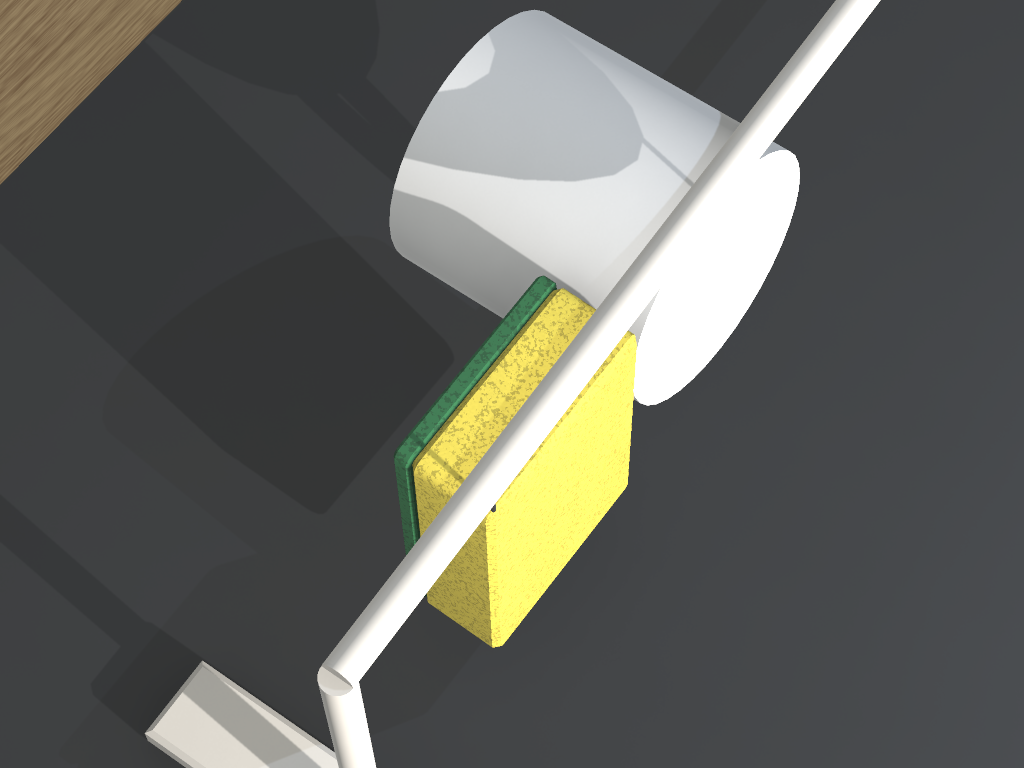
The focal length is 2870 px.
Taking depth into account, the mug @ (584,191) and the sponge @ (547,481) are 0.086 meters apart.
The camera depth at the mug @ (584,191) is 0.839 meters.
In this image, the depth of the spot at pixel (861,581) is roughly 0.948 meters.
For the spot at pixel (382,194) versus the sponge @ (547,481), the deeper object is the spot at pixel (382,194).
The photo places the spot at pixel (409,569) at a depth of 0.767 meters.
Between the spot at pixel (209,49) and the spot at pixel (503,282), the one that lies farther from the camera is the spot at pixel (209,49).
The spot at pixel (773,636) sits 0.940 meters from the camera.
